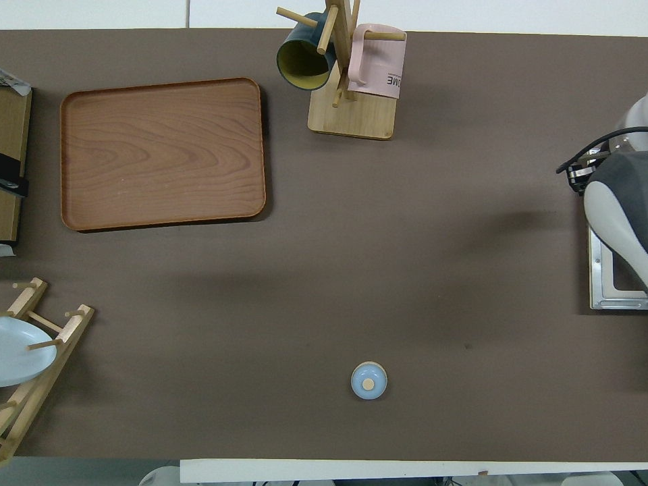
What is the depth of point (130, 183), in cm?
85.0
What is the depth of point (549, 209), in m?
0.859
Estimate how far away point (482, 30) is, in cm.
88.6
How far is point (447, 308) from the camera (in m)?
0.843
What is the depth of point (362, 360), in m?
0.831
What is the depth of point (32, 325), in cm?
81.9
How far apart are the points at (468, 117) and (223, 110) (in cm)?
46.5
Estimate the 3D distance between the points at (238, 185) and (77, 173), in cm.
30.0
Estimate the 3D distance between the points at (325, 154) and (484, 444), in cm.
60.2
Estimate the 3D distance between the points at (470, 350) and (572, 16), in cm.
66.9
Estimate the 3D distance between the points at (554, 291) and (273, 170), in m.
0.570
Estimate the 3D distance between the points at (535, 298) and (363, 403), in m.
0.368
